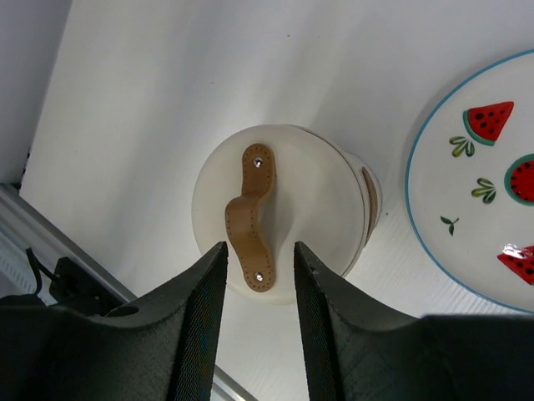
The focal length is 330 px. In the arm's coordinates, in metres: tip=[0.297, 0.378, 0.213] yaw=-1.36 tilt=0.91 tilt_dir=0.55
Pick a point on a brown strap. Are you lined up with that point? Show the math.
Brown strap: pixel (244, 231)
Spot straight below the gripper: (279, 240)
Gap right in the picture ≈ -0.012 m
Gap up in the picture ≈ 0.006 m
Picture right, in the arm's axes = (cos(yaw), sin(yaw)) = (cos(-1.36), sin(-1.36)) = (0.209, -0.978)
Picture up, in the arm's axes = (-sin(yaw), cos(yaw)) = (0.978, 0.209)
Move = gap right × picture right + gap up × picture up = -0.012 × (0.209, -0.978) + 0.006 × (0.978, 0.209) = (0.003, 0.013) m
New position = tip + move = (0.297, 0.378) + (0.003, 0.013) = (0.300, 0.391) m
Length of the move = √(0.003² + 0.013²) = 0.013 m
Lined up (within 0.02 m)? 0.013 < 0.02, so yes
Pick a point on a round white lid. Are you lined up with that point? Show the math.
Round white lid: pixel (314, 206)
Spot straight below the gripper: (279, 240)
Gap right in the picture ≈ 0.018 m
Gap up in the picture ≈ 0.018 m
Picture right, in the arm's axes = (cos(yaw), sin(yaw)) = (cos(-1.36), sin(-1.36)) = (0.209, -0.978)
Picture up, in the arm's axes = (-sin(yaw), cos(yaw)) = (0.978, 0.209)
Move = gap right × picture right + gap up × picture up = 0.018 × (0.209, -0.978) + 0.018 × (0.978, 0.209) = (0.021, -0.014) m
New position = tip + move = (0.297, 0.378) + (0.021, -0.014) = (0.318, 0.364) m
Length of the move = √(0.021² + (-0.014)²) = 0.025 m
Lined up (within 0.02 m)? 0.025 ≥ 0.02, so no
